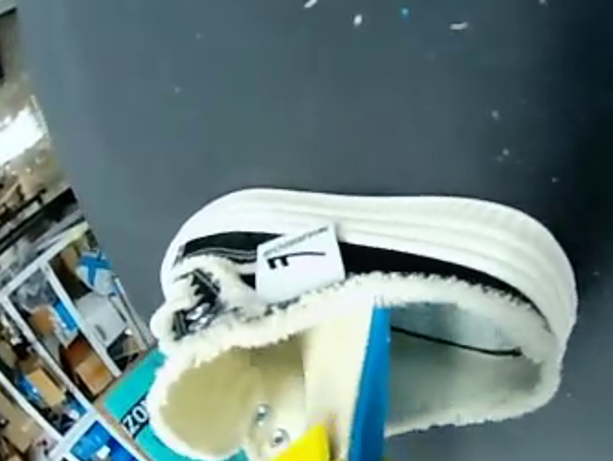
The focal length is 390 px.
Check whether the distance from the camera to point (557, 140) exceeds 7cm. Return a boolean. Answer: True
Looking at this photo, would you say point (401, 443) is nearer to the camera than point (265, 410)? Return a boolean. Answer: False
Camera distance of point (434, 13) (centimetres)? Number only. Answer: 11.4
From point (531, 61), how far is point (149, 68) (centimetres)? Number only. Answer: 22.3
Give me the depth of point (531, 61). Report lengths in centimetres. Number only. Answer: 10.1
